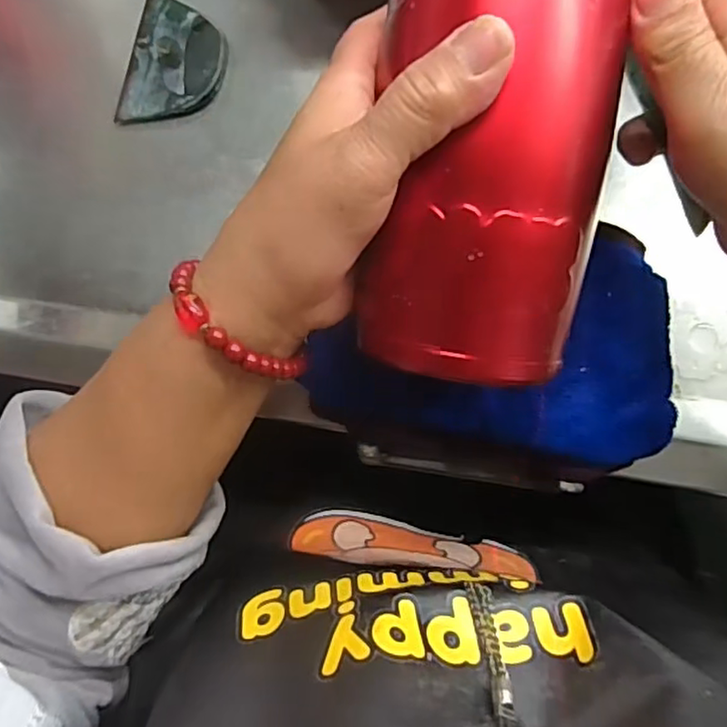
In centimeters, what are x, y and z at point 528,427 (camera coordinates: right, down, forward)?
(7.1, 2.6, 27.7)

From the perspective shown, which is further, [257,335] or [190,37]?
[190,37]

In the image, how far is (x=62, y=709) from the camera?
247 mm

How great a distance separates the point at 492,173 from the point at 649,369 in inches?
4.92

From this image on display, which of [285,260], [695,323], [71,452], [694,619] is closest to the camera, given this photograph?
[285,260]

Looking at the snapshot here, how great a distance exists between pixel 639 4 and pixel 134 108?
27.8 cm

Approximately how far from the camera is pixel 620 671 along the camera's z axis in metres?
0.200

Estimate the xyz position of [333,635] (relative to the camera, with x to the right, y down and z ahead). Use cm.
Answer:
(-1.1, 9.2, 22.3)

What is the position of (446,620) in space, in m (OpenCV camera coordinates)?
(0.028, 0.088, 0.227)

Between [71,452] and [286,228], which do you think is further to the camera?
[71,452]

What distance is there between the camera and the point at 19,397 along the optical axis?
260 millimetres

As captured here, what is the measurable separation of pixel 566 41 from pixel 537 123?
29mm

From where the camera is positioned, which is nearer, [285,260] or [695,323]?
[285,260]

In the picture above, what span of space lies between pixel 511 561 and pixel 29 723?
0.229m

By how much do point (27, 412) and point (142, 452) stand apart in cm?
6.8

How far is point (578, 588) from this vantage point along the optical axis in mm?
307

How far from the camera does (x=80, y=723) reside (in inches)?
10.14

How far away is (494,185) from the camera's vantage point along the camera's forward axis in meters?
0.204

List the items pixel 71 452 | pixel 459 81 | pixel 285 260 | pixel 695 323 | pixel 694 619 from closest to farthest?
pixel 459 81 → pixel 285 260 → pixel 71 452 → pixel 694 619 → pixel 695 323

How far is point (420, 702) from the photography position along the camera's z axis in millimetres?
196

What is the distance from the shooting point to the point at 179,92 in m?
0.348

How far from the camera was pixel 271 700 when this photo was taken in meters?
0.210
